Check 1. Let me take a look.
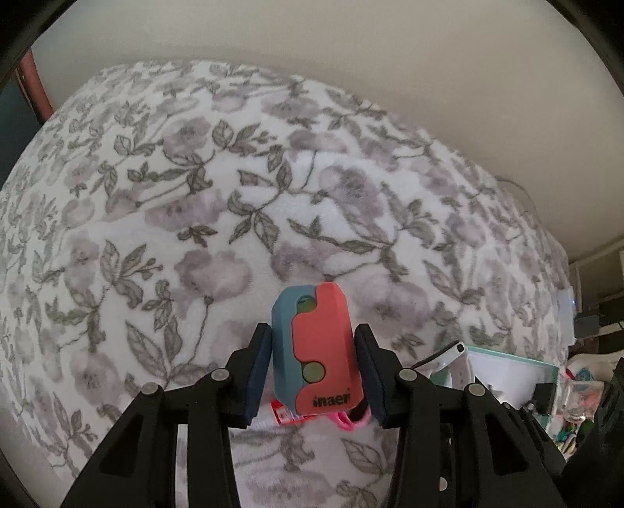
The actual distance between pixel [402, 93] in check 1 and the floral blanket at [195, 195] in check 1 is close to 0.34 m.
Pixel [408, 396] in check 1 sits 0.07 m from the camera.
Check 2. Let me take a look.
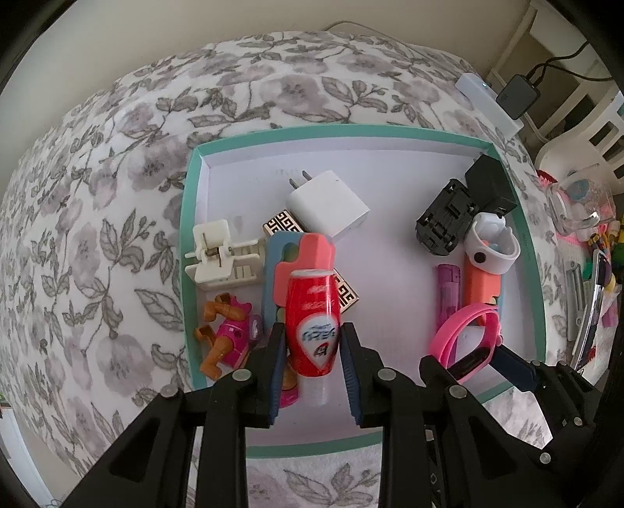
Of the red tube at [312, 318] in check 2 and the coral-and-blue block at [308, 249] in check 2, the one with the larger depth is the coral-and-blue block.
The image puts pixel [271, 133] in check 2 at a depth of 0.17 m.
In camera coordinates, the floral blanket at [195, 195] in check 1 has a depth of 0.19 m.
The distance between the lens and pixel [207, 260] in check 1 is 0.19 m.
